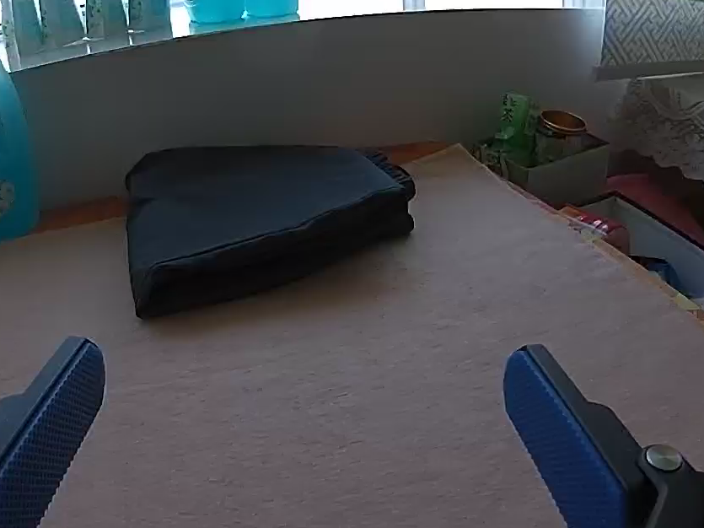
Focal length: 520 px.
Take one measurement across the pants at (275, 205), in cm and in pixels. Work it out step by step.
Actual size: about 27.3 cm
Opposite edges: (126, 241), (408, 174)
Apparent size = sqrt((408 - 126)^2 + (241 - 174)^2) = 290 px
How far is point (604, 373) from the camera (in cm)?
30.4
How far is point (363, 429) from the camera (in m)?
0.290
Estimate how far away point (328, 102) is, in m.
0.675
